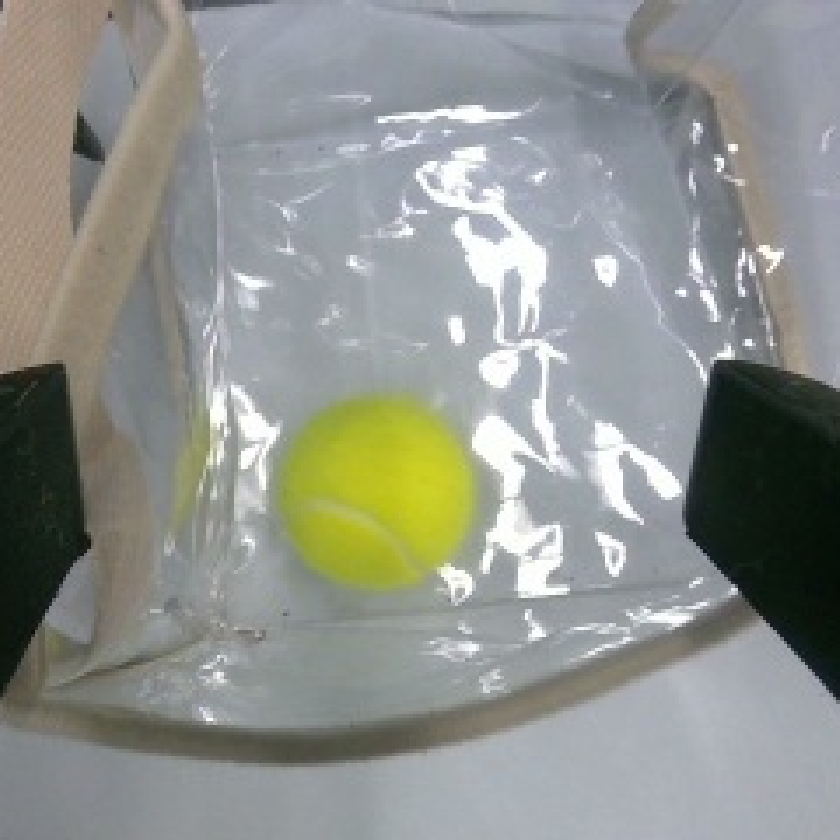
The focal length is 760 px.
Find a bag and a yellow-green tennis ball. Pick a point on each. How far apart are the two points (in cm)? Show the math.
Bag: pixel (484, 208), depth ≈ 31.7 cm
Yellow-green tennis ball: pixel (376, 491), depth ≈ 29.0 cm
Difference in the image plane ≈ 12.5 cm
Depth difference = 31.7 − 29.0 = 2.7 cm
Straight-line distance = √(difference in the image plane² + depth difference²) = √(12.5² + 2.7²) = 12.8 cm
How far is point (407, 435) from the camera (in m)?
0.296
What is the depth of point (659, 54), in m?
0.294
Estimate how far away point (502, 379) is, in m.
0.306
